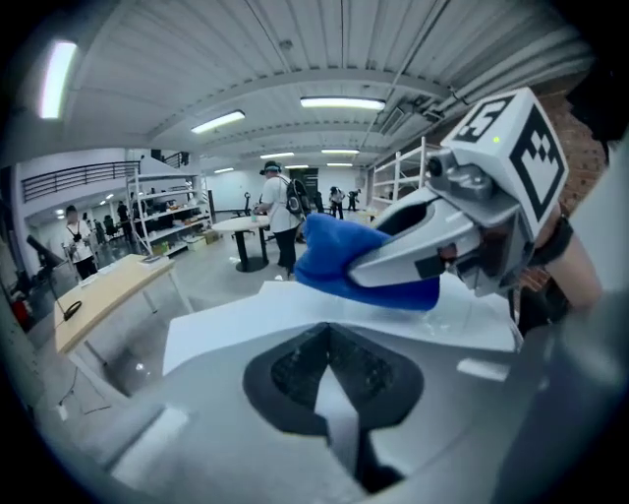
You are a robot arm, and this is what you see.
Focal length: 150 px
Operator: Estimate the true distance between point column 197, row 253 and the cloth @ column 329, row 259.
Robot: 3.87 m.
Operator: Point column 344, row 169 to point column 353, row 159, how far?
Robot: 0.48 m.
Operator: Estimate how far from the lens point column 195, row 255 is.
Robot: 2.67 m.
